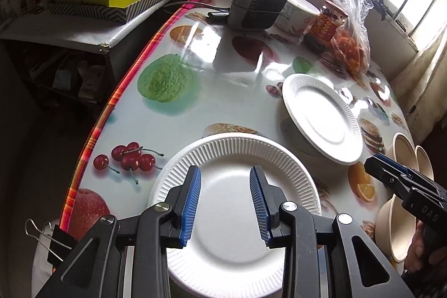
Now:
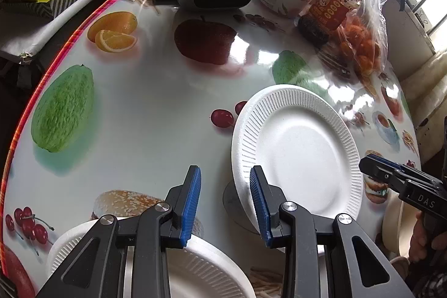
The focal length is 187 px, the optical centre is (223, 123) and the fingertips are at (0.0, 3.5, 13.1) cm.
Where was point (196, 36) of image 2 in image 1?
[245, 46]
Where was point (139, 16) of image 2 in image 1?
[204, 30]
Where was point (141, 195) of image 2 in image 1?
[235, 126]
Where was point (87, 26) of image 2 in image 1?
[166, 31]
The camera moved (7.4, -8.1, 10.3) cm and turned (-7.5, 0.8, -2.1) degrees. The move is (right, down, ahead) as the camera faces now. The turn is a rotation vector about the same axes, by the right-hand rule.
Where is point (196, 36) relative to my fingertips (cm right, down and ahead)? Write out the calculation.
Same point in image 1: (245, 46)
Lens distortion: too large to triangulate
Estimated depth ≈ 20.3 cm
Right of the camera ≈ -3.2 cm
Down from the camera ≈ -10.3 cm
Offset = (right, down, depth) - fingertips = (-3.2, -10.3, 20.3) - (0.0, 3.5, 13.1) = (-3.2, -13.8, 7.2) cm
Between the fingers? no
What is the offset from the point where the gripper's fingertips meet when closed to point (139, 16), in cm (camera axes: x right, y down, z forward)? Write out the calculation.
Same point in image 1: (204, 30)
Lens distortion: too large to triangulate
Estimated depth ≈ 19.4 cm
Right of the camera ≈ -10.7 cm
Down from the camera ≈ -13.7 cm
Offset = (right, down, depth) - fingertips = (-10.7, -13.7, 19.4) - (0.0, 3.5, 13.1) = (-10.7, -17.2, 6.3) cm
Between the fingers? no
